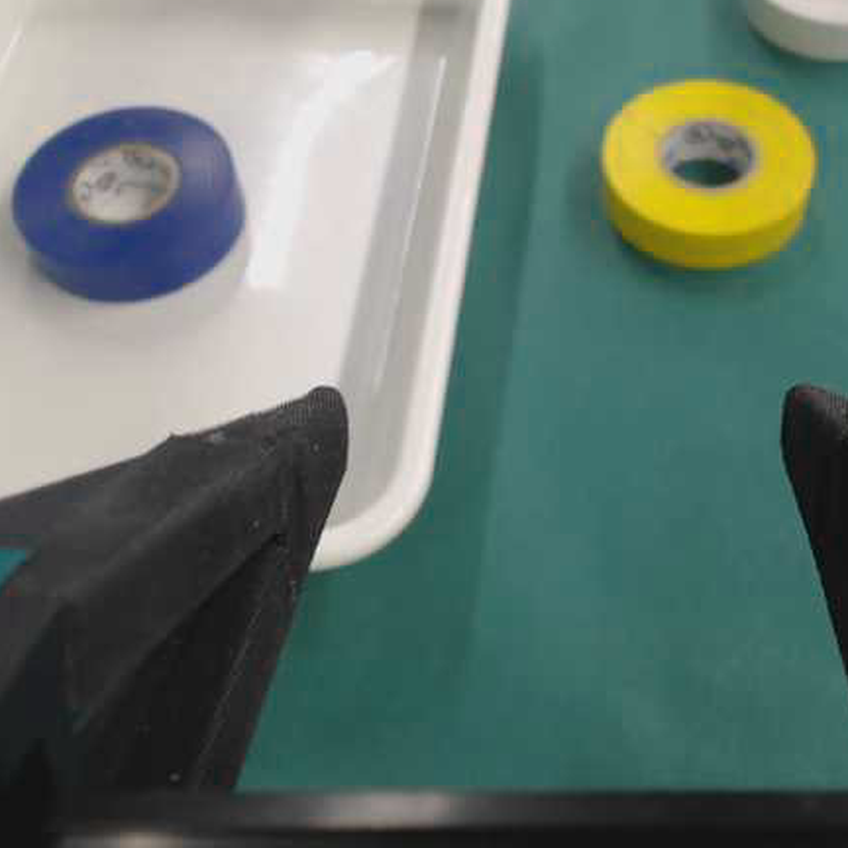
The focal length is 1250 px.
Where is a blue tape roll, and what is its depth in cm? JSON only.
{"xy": [130, 209], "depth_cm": 43.8}
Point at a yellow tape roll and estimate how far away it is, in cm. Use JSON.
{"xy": [709, 161], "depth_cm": 46.3}
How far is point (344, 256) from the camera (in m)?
0.437
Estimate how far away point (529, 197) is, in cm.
45.6
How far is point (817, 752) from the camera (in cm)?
33.8
